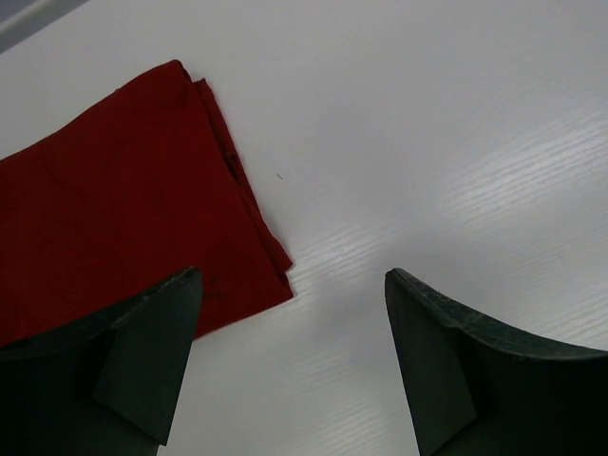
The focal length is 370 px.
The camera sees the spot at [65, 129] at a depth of 31.3 centimetres.
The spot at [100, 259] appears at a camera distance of 29.7 centimetres.
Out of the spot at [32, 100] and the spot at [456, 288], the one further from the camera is the spot at [32, 100].
